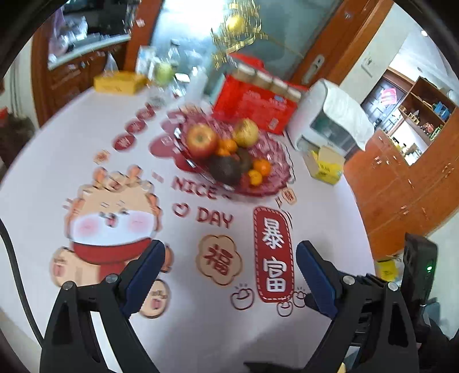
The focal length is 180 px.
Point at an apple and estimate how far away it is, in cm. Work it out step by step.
Pixel: (201, 137)
Opposite edges: (186, 141), (218, 141)
Span in the image = 218 - 186 = 32 px
True span ≈ 6.2 cm
Depth = focal length · true span / span in the image = 180 · 6.2 / 32 = 34.9 cm
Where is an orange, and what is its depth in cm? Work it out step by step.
Pixel: (262, 166)
Opposite edges: (255, 160), (270, 172)
Span in the image = √((270 - 255)² + (172 - 160)²) = 19 px
True span ≈ 4.4 cm
Depth = focal length · true span / span in the image = 180 · 4.4 / 19 = 41.7 cm
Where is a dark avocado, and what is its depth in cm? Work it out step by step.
Pixel: (225, 170)
Opposite edges: (207, 165), (241, 173)
Span in the image = √((241 - 207)² + (173 - 165)²) = 35 px
True span ≈ 6.7 cm
Depth = focal length · true span / span in the image = 180 · 6.7 / 35 = 34.5 cm
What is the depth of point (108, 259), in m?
0.21
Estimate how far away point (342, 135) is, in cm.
54.9
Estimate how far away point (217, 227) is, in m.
0.32
